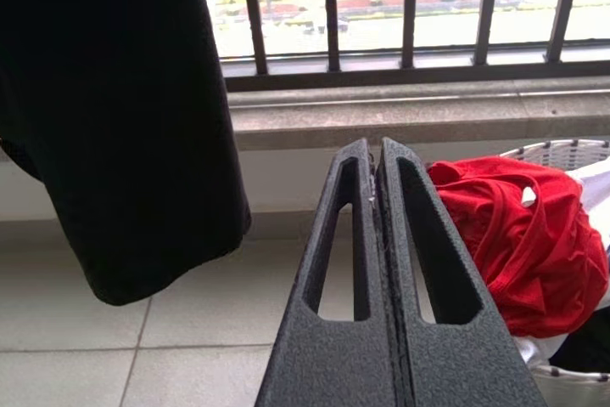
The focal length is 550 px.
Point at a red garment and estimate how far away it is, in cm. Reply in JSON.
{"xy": [533, 244], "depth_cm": 53.8}
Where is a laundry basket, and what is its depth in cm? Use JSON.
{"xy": [608, 405], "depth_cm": 56.3}
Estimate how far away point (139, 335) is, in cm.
98.3
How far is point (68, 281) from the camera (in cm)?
107.9
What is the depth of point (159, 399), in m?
0.887
